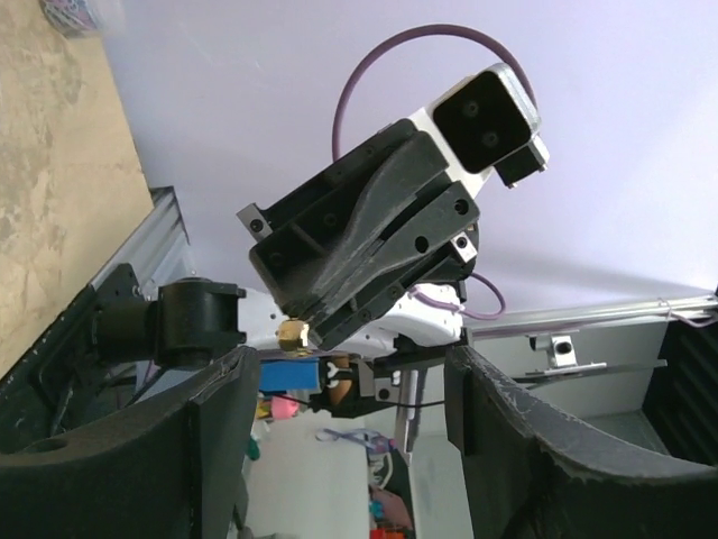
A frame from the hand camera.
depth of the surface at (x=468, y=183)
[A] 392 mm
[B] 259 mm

B

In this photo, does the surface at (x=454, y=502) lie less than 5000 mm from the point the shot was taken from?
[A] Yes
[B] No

A

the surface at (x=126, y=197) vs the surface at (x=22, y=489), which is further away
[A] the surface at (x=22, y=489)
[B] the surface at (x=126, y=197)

B

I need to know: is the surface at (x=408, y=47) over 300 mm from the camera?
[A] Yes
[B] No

A

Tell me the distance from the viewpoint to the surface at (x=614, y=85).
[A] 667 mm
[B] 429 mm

A

